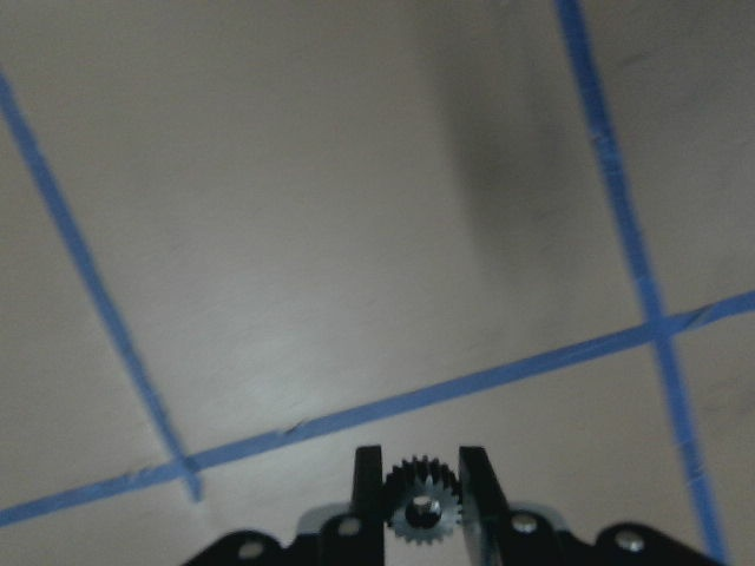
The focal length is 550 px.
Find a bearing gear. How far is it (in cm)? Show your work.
Location: (422, 489)
Endpoints: (422, 458), (422, 543)
Apparent span = 543 − 458 = 85 px
True span ≈ 2.0 cm
Depth = focal length × true span ÷ apparent span = 550 × 2.0 ÷ 85 = 12.9 cm
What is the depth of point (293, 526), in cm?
29.2
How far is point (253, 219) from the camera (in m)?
0.252
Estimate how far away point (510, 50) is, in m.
0.230
